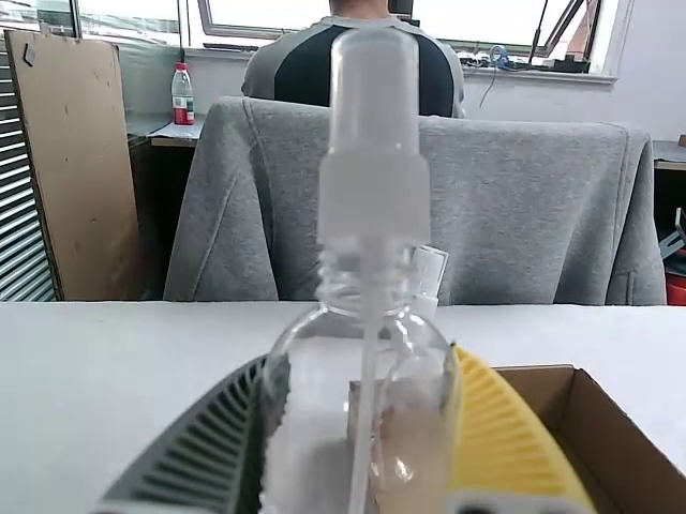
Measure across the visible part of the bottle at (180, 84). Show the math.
Real size ≈ 16.7 cm
Opposite edges: (179, 62), (184, 124)
Size in the image = √((184 - 179)² + (124 - 62)²) = 62 px
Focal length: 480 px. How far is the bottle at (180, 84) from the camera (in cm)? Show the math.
Depth = focal length · real size / size in the image = 480 · 16.7 / 62 = 129.3 cm
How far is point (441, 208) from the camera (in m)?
0.458
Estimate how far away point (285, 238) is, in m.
0.483
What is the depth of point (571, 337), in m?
0.454
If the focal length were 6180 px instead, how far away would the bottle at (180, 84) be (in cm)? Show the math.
Depth = focal length · real size / size in the image = 6180 · 16.7 / 62 = 1664.6 cm
